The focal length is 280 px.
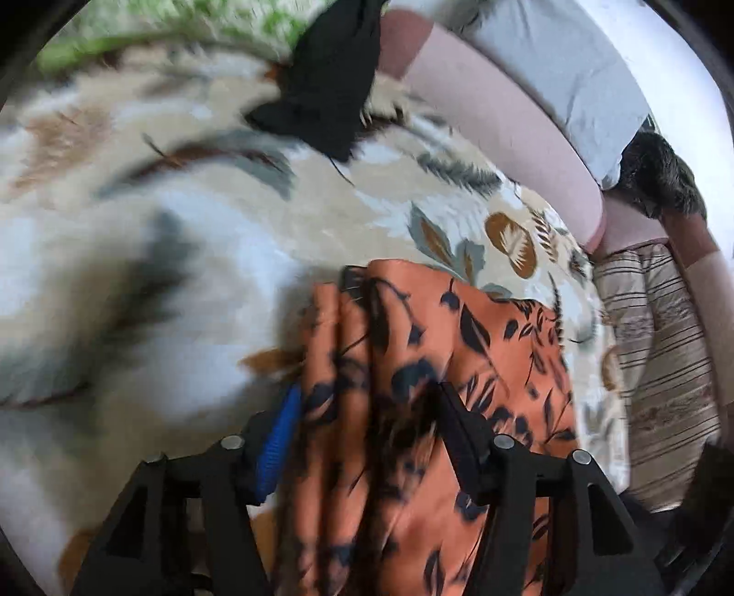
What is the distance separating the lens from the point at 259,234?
144 mm

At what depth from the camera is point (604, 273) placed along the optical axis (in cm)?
59.0

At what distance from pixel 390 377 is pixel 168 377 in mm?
90

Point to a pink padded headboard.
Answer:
(505, 138)

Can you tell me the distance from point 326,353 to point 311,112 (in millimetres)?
247

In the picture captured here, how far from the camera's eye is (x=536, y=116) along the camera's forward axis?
0.40 metres

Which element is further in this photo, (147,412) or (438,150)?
(438,150)

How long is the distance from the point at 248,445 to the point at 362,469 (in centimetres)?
4.8

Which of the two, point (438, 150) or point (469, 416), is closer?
point (469, 416)

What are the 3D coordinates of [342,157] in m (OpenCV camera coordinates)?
(-0.023, -0.152, 0.241)

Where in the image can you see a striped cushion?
(661,358)

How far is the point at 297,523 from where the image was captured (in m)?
0.09

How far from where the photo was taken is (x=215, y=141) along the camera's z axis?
17.5cm

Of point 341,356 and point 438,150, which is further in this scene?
point 438,150

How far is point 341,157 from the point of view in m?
0.24

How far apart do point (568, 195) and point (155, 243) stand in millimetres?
733

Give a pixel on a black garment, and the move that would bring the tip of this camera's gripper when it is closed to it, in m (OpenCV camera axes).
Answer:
(326, 87), offset (-0.043, -0.279, 0.097)

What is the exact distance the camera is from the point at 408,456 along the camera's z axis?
0.330 feet

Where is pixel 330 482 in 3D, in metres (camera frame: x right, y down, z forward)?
(-0.014, 0.068, 0.099)

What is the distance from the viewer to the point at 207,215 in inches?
4.45

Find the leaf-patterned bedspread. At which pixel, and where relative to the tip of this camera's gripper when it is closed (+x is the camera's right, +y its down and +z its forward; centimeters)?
[321, 220], offset (-3.2, -10.4, 6.7)
